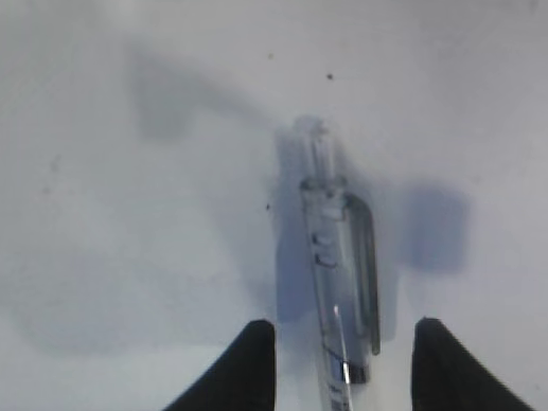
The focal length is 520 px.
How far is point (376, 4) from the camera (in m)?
0.11
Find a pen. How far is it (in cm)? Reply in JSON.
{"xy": [338, 218], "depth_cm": 11.2}
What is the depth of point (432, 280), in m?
0.13
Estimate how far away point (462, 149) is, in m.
0.12
